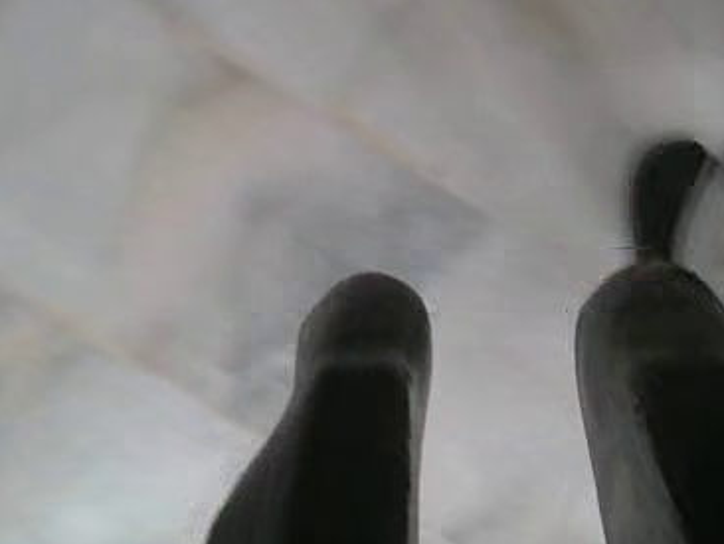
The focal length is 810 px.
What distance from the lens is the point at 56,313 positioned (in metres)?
0.65

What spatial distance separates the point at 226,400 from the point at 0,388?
18.2cm

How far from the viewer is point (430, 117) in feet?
1.87

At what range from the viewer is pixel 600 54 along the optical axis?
21.29 inches

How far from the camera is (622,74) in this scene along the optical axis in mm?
540

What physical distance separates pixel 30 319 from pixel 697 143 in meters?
0.51

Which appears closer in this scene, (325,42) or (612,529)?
(612,529)

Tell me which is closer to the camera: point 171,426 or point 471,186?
point 471,186

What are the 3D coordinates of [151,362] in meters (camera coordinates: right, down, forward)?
(-0.158, 0.070, 0.645)

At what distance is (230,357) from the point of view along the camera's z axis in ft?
2.07

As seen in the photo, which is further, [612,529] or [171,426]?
[171,426]

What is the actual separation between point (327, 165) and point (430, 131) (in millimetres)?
77

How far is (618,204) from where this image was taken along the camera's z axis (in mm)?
555

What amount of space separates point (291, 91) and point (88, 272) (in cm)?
20.8

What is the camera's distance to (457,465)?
0.61m

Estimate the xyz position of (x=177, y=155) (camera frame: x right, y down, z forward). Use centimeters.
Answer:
(-13.1, -8.3, 61.1)

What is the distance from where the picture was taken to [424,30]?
561mm
